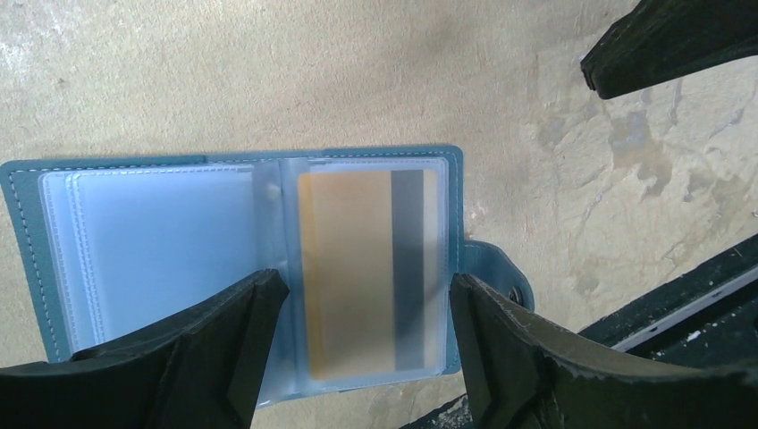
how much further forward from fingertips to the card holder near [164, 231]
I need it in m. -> 0.009 metres.
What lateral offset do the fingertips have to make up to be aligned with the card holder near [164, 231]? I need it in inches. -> 2.9 inches left.
